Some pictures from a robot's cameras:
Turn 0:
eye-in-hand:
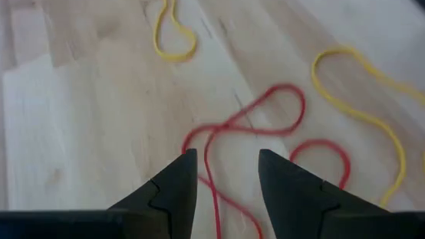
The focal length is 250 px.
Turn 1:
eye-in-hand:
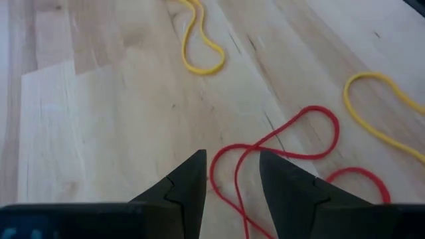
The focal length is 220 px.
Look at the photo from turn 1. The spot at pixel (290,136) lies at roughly 0.135 metres from the camera.
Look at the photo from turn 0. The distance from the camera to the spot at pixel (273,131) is 0.158 metres.
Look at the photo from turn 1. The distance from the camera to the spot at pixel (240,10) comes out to 0.188 metres.
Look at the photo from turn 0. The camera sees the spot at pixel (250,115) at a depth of 0.164 metres.
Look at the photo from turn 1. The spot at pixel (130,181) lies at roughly 0.131 metres from the camera.
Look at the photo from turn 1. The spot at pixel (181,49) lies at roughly 0.173 metres from the camera.
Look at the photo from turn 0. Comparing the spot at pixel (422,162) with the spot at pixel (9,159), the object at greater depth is the spot at pixel (9,159).
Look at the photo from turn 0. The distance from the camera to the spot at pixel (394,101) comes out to 0.157 metres.
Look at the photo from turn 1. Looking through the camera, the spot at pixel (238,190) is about 0.122 metres away.
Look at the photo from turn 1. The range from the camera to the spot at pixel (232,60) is 0.165 metres.
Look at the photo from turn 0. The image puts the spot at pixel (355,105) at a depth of 0.158 metres.
